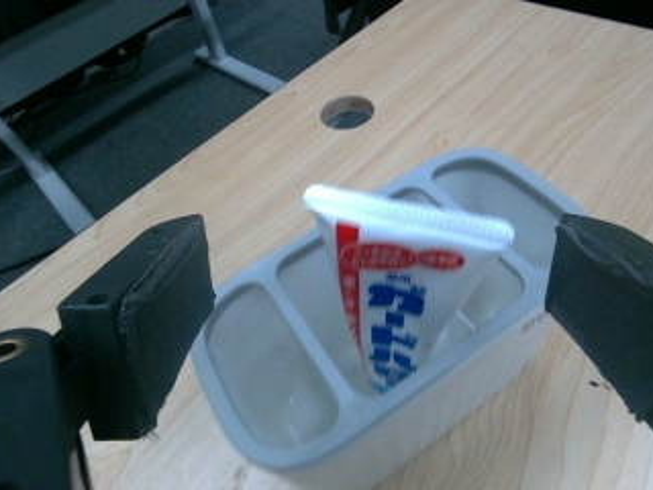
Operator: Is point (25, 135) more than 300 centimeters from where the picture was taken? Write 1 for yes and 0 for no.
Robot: 0
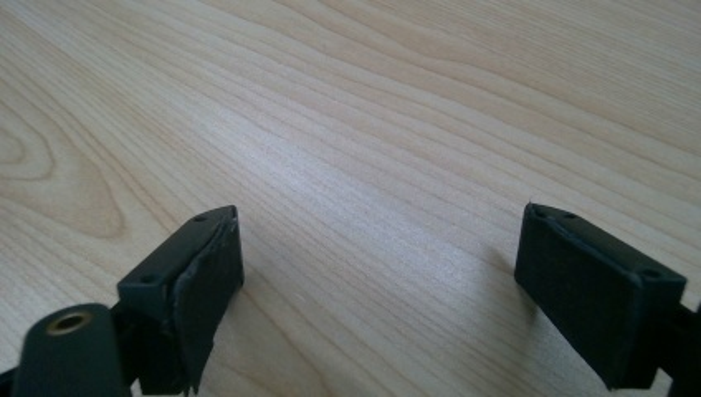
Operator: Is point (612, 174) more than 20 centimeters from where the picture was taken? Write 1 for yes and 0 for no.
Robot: 0
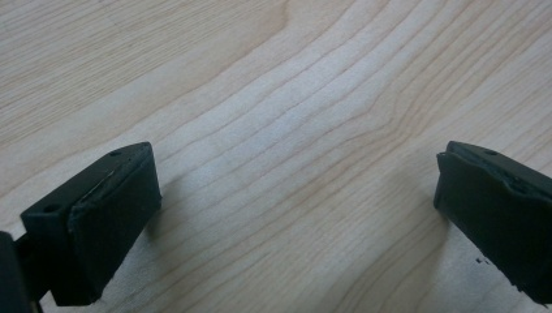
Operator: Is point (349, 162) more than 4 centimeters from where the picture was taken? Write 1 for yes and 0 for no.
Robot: 1
